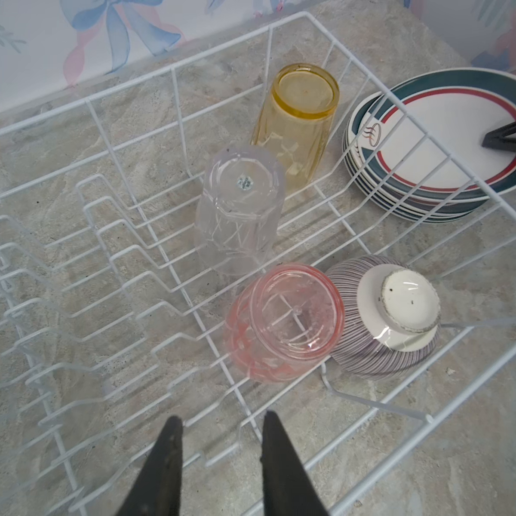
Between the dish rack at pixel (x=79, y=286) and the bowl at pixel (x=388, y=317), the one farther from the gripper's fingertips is the dish rack.
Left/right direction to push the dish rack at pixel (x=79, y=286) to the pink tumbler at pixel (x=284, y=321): right.
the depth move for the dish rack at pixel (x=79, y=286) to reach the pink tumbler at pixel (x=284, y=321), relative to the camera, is closer
